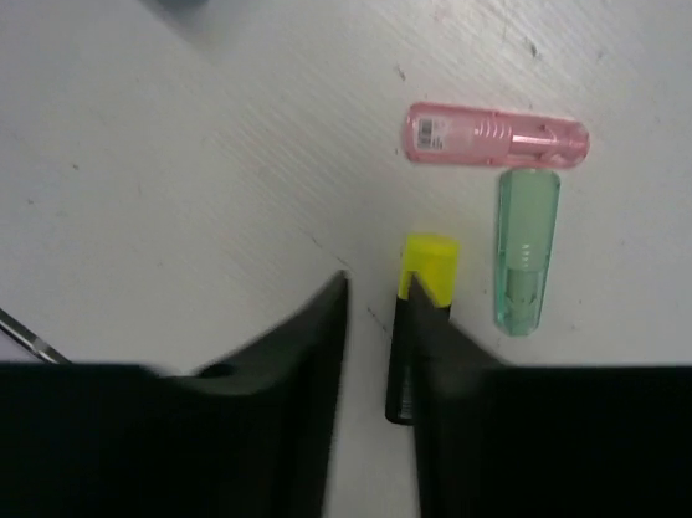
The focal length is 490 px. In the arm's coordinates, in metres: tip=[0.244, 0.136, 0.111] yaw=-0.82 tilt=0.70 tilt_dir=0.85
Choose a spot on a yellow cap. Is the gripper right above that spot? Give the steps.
Yellow cap: pixel (431, 254)
Where the gripper would land: (401, 222)
Offset right in the image ≈ 0.015 m
Offset up in the image ≈ -0.013 m
Image right, in the arm's axes = (cos(yaw), sin(yaw)) = (cos(-0.82), sin(-0.82)) = (0.682, -0.731)
Image up, in the arm's axes = (-sin(yaw), cos(yaw)) = (0.731, 0.682)
Move = offset right × image right + offset up × image up = 0.015 × (0.682, -0.731) + (-0.013) × (0.731, 0.682) = (0.001, -0.020) m
New position = tip + move = (0.244, 0.136) + (0.001, -0.020) = (0.245, 0.116) m
Distance to move = √(0.001² + (-0.020)²) = 0.02002 m
Lined up (within 0.02 m)? 0.02002 ≥ 0.02, so no
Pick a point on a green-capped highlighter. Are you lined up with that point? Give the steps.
Green-capped highlighter: pixel (528, 191)
Where the gripper would land: (401, 222)
Offset right in the image ≈ 0.060 m
Offset up in the image ≈ 0.018 m
Image right, in the arm's axes = (cos(yaw), sin(yaw)) = (cos(-0.82), sin(-0.82)) = (0.682, -0.731)
Image up, in the arm's axes = (-sin(yaw), cos(yaw)) = (0.731, 0.682)
Move = offset right × image right + offset up × image up = 0.060 × (0.682, -0.731) + 0.018 × (0.731, 0.682) = (0.054, -0.032) m
New position = tip + move = (0.244, 0.136) + (0.054, -0.032) = (0.298, 0.104) m
Distance to move = √(0.054² + (-0.032)²) = 0.063 m
Lined up (within 0.02 m)? 0.063 ≥ 0.02, so no
